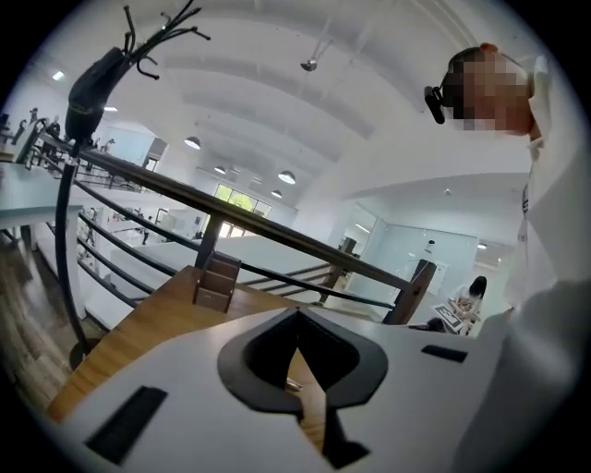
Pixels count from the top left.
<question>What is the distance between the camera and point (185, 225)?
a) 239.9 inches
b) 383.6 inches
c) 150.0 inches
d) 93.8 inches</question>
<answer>a)</answer>
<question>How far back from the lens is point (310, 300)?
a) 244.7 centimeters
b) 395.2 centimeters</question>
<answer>a)</answer>
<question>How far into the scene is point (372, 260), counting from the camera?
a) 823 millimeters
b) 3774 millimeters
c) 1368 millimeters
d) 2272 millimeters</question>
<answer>b)</answer>
